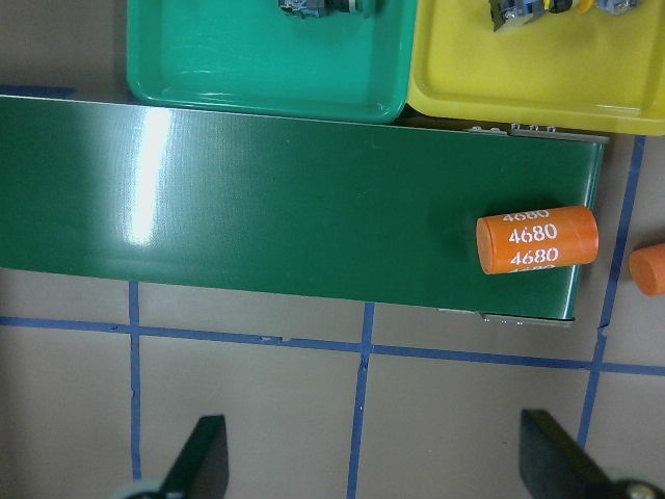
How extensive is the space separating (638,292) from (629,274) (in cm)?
2.2

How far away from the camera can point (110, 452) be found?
1.812 ft

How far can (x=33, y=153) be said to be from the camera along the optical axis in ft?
1.33

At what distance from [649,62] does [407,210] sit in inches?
10.45

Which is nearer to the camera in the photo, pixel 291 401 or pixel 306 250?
pixel 306 250

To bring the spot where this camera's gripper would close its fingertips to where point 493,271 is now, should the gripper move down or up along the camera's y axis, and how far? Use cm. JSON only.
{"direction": "up", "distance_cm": 4.1}

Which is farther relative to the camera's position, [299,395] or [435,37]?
[299,395]

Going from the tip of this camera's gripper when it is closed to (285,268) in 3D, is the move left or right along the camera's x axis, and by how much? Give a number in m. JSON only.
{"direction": "left", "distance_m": 0.054}

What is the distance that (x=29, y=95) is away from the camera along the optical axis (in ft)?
1.54

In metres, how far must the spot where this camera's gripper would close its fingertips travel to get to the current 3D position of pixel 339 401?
0.38

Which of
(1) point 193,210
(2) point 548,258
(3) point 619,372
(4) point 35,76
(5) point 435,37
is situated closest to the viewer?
(2) point 548,258

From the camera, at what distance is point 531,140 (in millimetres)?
393

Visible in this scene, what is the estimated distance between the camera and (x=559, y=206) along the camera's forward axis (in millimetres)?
404

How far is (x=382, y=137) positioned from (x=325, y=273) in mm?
124

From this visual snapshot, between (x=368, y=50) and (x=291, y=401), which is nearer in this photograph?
(x=368, y=50)

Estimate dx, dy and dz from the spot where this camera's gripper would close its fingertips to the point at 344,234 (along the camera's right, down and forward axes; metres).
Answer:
(-0.003, -0.072, 0.251)

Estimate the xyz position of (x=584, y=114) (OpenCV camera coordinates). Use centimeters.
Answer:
(22.0, -12.0, 42.3)

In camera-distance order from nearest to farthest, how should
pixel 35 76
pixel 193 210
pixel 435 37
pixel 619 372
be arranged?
pixel 193 210
pixel 435 37
pixel 35 76
pixel 619 372

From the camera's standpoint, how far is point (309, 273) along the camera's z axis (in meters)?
0.42

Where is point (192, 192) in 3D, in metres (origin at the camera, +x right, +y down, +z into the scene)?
(-0.120, -0.050, 0.410)

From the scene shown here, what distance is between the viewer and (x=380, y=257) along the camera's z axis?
1.357ft

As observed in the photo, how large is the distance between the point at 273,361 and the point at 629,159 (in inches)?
15.98

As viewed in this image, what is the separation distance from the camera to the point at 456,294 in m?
0.42

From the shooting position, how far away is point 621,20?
429mm

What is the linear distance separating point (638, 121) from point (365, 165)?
245 mm

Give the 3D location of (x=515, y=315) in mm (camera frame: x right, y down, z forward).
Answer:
(159, 56, 420)

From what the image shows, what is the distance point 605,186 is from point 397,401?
30.1 centimetres
